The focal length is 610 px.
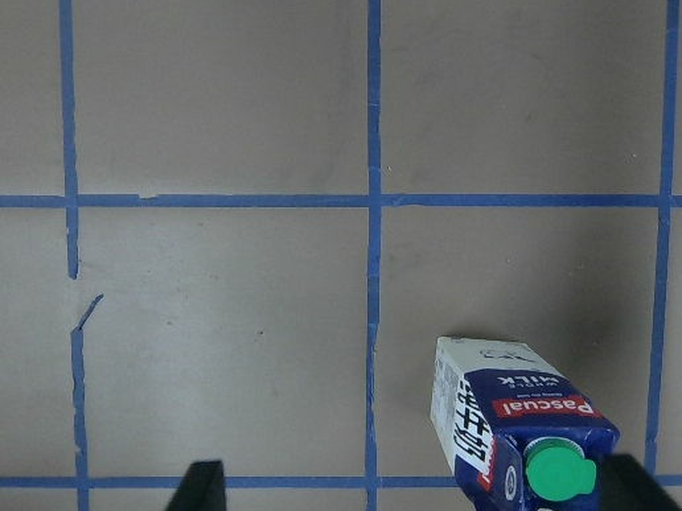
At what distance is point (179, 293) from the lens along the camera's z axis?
1.672 ft

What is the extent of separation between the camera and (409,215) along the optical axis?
49.8cm

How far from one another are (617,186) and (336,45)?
25.4 cm

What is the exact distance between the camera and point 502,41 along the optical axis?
0.48 meters

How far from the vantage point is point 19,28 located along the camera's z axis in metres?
0.49

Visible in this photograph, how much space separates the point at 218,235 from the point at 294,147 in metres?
0.09

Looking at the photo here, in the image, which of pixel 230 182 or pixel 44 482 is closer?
pixel 230 182

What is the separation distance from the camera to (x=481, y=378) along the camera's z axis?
38.9 centimetres

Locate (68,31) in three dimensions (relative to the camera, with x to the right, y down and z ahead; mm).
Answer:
(-214, -176, 487)

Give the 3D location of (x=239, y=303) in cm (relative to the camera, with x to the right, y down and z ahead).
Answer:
(-8.3, 3.9, 51.0)

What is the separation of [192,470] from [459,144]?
397 mm

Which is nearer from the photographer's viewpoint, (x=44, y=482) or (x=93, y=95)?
(x=93, y=95)

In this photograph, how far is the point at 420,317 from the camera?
1.665 ft

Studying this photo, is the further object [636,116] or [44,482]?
[44,482]

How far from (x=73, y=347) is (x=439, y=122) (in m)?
0.35

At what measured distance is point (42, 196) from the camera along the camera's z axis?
503 mm

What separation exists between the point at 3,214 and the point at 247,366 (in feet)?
0.76

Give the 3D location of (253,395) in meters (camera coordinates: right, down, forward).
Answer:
(-0.073, 0.117, 0.518)

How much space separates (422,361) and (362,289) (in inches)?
3.08

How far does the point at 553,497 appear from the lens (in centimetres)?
32.1

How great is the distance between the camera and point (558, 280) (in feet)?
1.65
